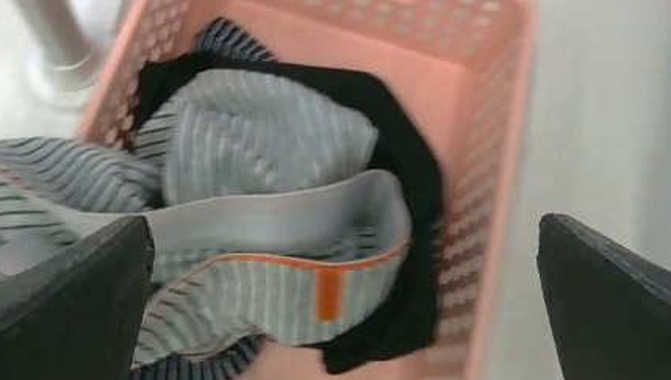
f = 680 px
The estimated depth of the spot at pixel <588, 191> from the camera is 0.44 meters.
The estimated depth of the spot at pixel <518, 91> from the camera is 0.36 meters.
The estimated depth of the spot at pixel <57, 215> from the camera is 0.26 meters.
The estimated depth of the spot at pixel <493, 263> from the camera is 0.33 meters.
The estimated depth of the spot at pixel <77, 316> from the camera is 0.11 meters.
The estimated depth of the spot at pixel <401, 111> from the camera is 0.35 meters.
